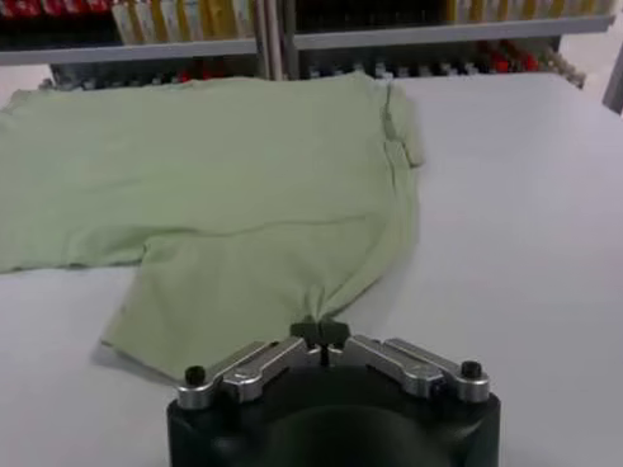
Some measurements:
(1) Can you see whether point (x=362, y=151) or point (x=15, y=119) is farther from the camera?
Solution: point (x=15, y=119)
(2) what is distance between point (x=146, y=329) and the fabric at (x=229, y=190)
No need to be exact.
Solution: 6 in
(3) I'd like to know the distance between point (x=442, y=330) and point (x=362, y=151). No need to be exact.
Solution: 9 in
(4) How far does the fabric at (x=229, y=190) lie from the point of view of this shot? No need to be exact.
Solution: 15 in
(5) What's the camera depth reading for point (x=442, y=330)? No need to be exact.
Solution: 10 in
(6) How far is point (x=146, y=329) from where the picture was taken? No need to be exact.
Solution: 10 in
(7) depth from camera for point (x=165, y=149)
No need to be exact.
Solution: 18 in
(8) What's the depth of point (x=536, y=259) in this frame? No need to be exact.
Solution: 11 in
